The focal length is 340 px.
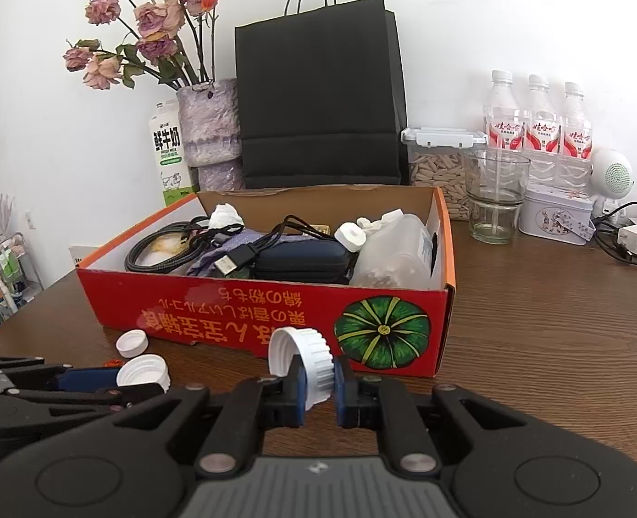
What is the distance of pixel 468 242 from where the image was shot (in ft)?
1.30

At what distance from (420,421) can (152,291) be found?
0.23 meters

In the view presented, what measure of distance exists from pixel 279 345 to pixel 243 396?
63mm

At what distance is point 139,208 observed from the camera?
846mm

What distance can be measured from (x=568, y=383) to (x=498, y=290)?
13.0 cm

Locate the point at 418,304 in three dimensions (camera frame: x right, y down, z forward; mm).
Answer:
(56, 25, 184)

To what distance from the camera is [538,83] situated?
1.270 feet

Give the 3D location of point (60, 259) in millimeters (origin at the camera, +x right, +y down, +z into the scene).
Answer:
(-1125, -20, 1175)

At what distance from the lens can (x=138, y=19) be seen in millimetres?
367

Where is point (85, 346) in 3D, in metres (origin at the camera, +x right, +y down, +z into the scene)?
(-0.233, 0.083, 0.274)

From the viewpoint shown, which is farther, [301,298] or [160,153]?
[160,153]

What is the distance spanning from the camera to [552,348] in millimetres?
214

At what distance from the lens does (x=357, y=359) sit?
0.22 meters

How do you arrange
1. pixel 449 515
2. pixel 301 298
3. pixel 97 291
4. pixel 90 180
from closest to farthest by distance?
1. pixel 449 515
2. pixel 301 298
3. pixel 97 291
4. pixel 90 180

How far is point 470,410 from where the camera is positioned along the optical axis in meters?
0.07

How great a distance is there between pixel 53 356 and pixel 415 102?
612 millimetres

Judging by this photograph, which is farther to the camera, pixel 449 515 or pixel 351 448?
pixel 351 448

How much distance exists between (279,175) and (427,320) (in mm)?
403

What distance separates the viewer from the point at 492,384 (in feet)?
0.64

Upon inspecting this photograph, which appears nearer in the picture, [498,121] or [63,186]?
[498,121]

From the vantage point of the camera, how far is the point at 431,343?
194 millimetres

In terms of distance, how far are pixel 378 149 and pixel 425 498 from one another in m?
0.46

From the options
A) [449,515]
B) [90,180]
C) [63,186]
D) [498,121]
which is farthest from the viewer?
[63,186]
